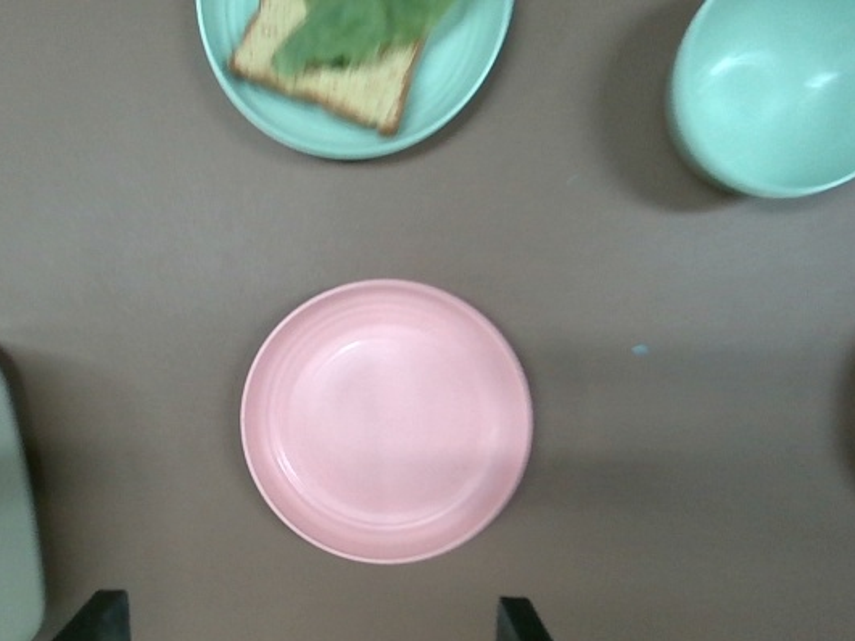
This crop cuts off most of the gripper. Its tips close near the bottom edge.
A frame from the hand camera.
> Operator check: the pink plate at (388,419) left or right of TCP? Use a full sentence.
Aligning the TCP with the pink plate at (388,419) requires a shift to the right.
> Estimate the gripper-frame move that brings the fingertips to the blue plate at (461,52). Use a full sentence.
It's 80 millimeters to the right, 261 millimeters up and 262 millimeters forward in the gripper's frame.
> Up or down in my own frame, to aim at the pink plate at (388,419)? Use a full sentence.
To face the pink plate at (388,419) head-on, the arm should shift in its camera frame up.
